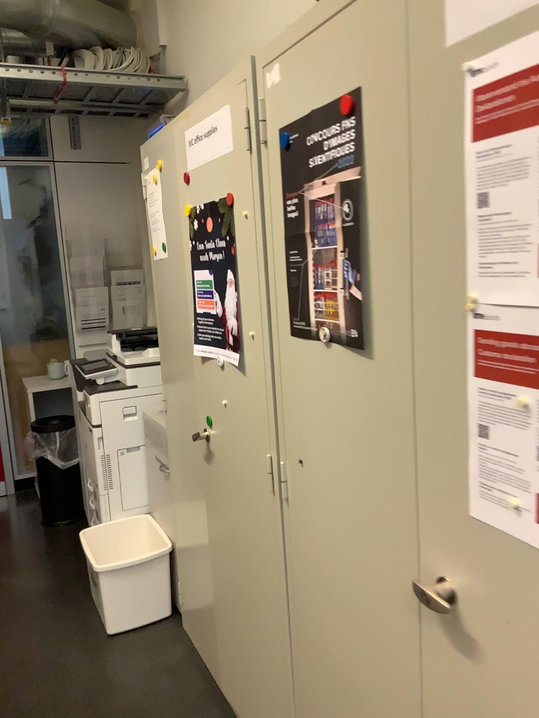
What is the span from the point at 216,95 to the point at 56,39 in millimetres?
2171

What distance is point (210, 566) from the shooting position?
1.94 m

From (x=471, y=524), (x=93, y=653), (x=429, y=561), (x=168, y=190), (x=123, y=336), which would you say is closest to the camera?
(x=471, y=524)

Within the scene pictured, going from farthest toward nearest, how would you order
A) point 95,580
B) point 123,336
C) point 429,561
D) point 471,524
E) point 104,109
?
point 104,109 → point 123,336 → point 95,580 → point 429,561 → point 471,524

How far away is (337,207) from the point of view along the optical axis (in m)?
1.05

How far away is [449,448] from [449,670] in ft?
1.17

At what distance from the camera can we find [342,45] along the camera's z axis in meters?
0.97

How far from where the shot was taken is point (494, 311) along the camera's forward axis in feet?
2.41

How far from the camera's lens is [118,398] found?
2.71 m

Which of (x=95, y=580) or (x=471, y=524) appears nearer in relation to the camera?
(x=471, y=524)

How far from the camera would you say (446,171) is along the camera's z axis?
792mm

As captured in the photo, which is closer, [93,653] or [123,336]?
[93,653]

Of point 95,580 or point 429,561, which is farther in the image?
point 95,580

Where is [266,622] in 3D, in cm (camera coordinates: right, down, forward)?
(0, 72, 158)

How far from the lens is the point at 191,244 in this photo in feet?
5.58

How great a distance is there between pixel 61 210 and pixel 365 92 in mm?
3413

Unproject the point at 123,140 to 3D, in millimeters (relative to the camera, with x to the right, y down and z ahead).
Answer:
(-1011, -1475, 4168)

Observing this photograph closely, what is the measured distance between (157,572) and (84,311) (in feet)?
7.20

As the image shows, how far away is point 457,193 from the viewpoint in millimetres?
771

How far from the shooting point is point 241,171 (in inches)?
54.0

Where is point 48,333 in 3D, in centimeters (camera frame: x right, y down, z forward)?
(-153, -12, 415)

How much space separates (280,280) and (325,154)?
11.8 inches

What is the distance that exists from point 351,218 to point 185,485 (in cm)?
131
